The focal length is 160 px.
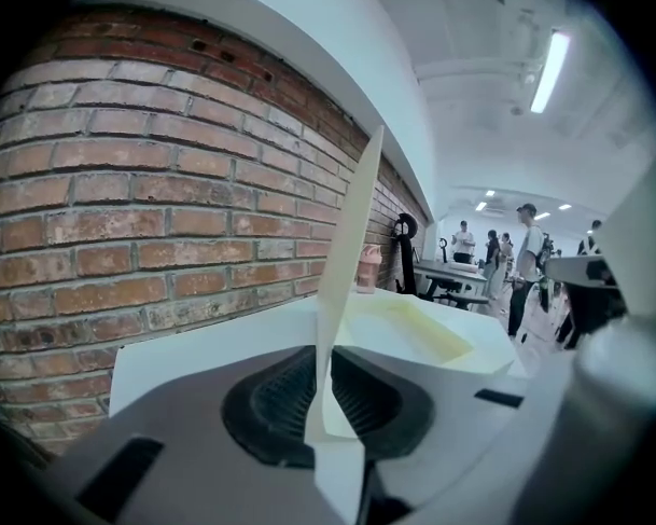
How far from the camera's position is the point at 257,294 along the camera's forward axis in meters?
0.38

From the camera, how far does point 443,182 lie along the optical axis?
7.756ft

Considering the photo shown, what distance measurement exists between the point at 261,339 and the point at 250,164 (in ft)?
1.24

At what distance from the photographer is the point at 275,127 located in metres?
0.33

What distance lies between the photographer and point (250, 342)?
0.898 feet

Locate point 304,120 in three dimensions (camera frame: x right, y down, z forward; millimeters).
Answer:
(-69, -427, 387)

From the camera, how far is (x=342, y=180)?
1.885 ft

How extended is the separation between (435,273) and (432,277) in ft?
0.57

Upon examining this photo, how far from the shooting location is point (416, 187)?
3.825 ft

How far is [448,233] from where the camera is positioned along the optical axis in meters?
3.03

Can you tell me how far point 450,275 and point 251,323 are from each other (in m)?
1.67

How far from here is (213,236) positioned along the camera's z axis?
0.917ft

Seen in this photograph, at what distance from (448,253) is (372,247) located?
3.13m

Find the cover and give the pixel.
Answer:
(349, 246)

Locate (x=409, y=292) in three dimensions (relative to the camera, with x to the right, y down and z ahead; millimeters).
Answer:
(491, 181, 902)

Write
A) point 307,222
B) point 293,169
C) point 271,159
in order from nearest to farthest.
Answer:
point 271,159
point 293,169
point 307,222

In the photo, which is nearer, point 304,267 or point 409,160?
point 304,267

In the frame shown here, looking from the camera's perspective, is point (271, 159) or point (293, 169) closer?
point (271, 159)
